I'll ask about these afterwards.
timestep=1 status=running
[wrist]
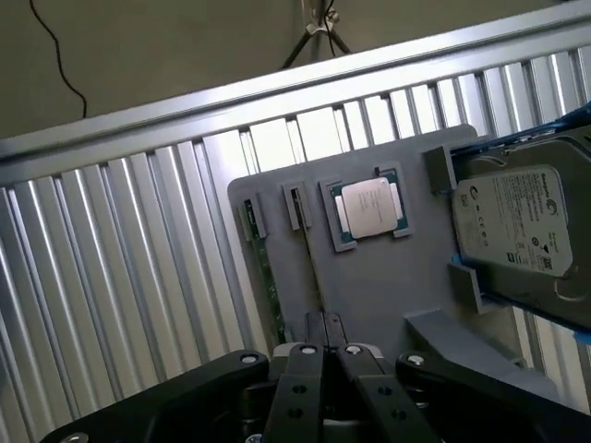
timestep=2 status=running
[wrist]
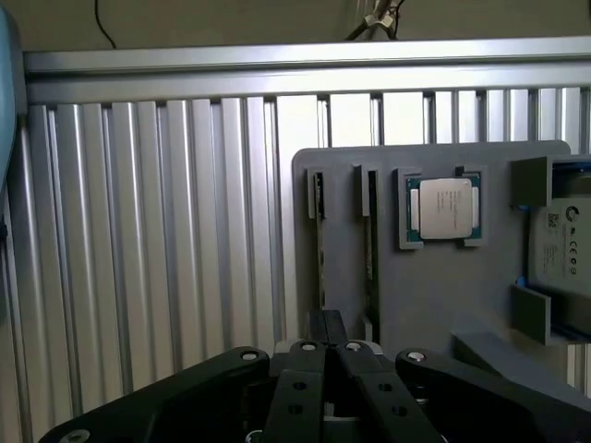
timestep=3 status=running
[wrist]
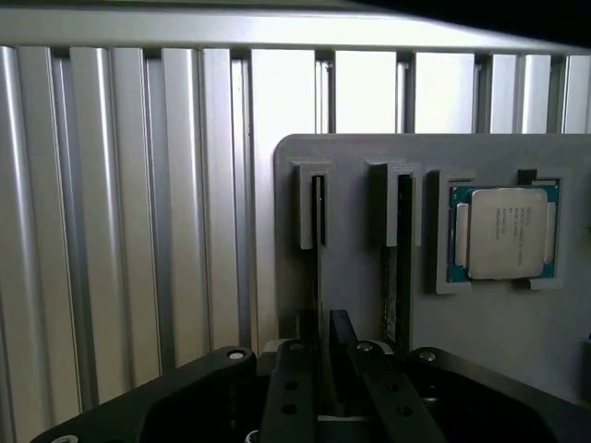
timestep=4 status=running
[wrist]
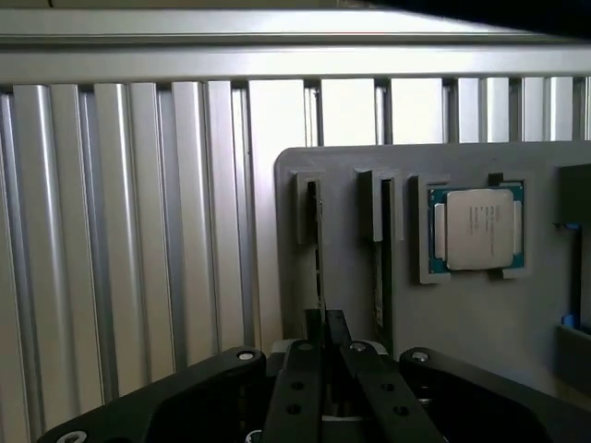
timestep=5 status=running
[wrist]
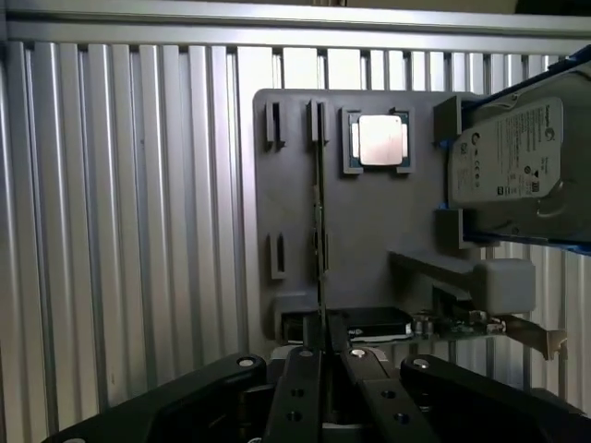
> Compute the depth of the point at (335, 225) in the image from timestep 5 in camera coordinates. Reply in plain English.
The depth is 0.321m.
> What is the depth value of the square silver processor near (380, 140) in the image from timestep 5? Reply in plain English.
It's roughly 0.310m from the lens.
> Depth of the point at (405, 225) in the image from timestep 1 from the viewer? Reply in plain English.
Estimated at 0.287m.
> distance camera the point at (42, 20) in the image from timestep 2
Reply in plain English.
Its depth is about 1.107m.
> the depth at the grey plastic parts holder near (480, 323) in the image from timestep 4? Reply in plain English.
Somewhere near 0.209m.
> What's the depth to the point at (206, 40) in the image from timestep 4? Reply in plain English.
Roughly 0.197m from the viewpoint.
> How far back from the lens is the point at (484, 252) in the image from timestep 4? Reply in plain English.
The camera is 0.192m from the point at (484, 252) in the image from timestep 4.
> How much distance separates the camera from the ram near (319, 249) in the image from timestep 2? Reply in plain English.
Depth: 0.251m.
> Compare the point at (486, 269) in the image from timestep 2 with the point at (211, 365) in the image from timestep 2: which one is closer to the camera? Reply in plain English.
The point at (211, 365) in the image from timestep 2 is the nearer one.
